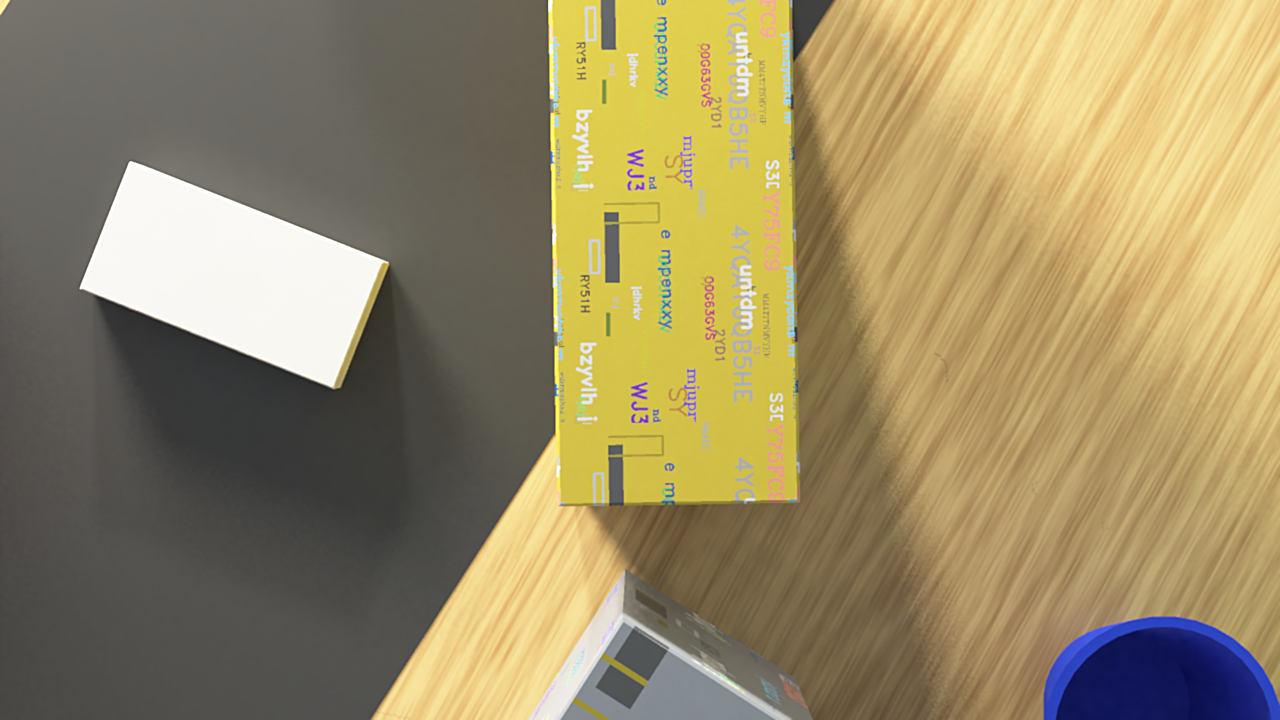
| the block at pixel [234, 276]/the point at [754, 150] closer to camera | the point at [754, 150] |
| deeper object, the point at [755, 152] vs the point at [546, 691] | the point at [546, 691] |
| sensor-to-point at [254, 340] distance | 1.28 metres |
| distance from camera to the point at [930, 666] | 1.31 metres |
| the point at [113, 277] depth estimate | 1.28 metres |
